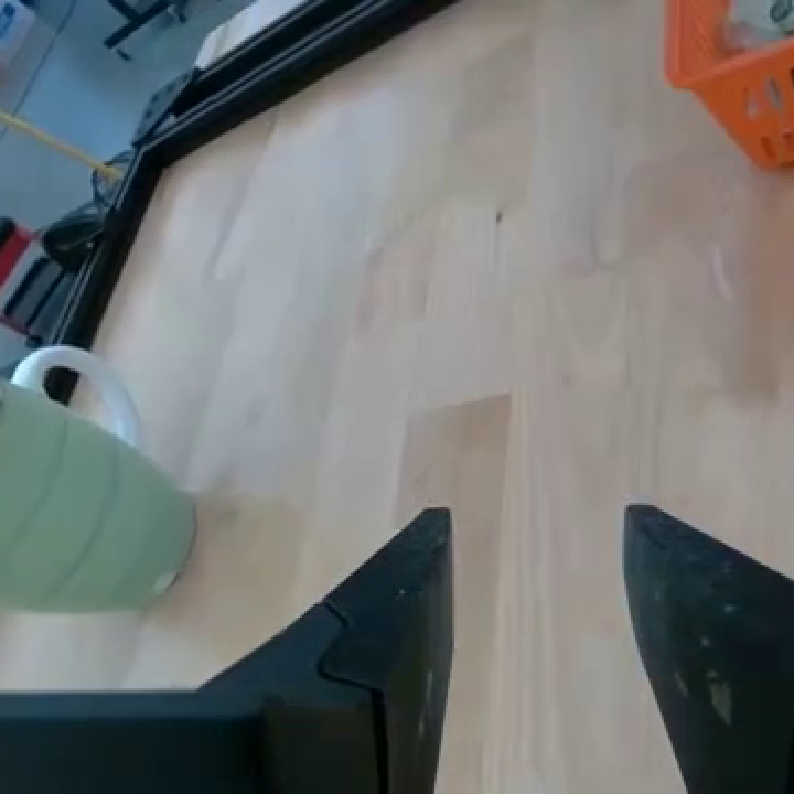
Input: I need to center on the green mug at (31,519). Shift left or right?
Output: left
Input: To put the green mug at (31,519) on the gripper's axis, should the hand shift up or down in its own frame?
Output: down
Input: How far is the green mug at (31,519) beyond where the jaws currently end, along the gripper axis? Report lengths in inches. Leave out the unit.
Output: 5.3
